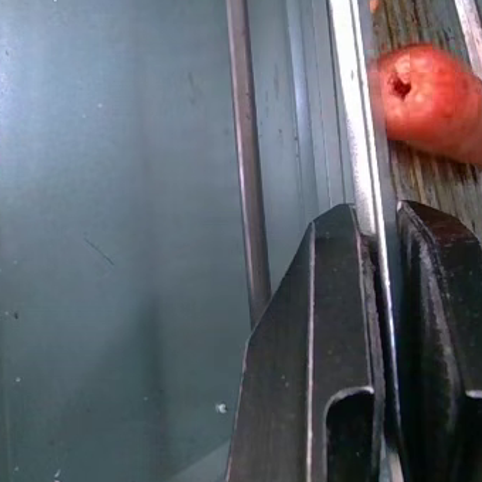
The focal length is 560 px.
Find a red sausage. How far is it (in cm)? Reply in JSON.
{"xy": [443, 111], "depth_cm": 10.4}
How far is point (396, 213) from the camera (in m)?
0.087
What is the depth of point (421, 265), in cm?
7.3
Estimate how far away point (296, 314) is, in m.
0.067
